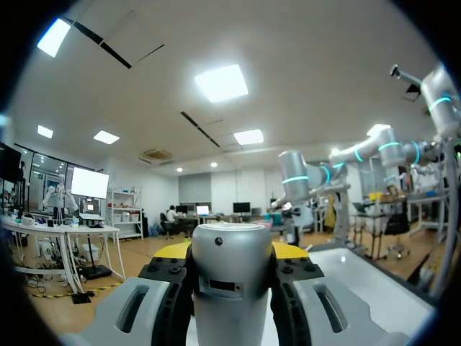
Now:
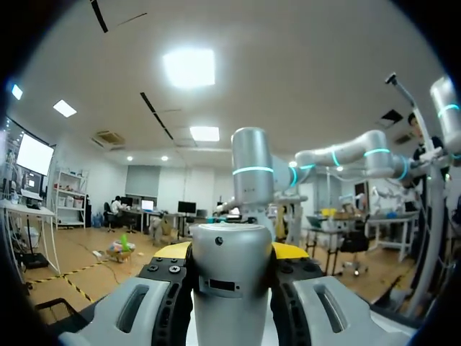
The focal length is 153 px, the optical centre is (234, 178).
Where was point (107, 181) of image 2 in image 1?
[160, 193]
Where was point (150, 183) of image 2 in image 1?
[203, 189]
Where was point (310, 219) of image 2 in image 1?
[356, 205]
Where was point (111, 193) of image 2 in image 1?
[165, 204]
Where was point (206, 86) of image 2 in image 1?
[241, 96]
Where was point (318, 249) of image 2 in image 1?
[366, 234]
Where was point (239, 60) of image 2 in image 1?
[264, 67]
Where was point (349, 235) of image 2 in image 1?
[391, 218]
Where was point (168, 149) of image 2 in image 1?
[215, 156]
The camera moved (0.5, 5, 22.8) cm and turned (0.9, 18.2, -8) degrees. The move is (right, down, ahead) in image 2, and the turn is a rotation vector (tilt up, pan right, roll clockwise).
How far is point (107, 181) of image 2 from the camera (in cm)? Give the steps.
In image 1: (160, 193)
Lens distortion: too large to triangulate
Depth ≈ 388.8 cm
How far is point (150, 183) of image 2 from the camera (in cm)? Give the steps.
In image 1: (203, 189)
Lens distortion: too large to triangulate
Depth ≈ 460.8 cm
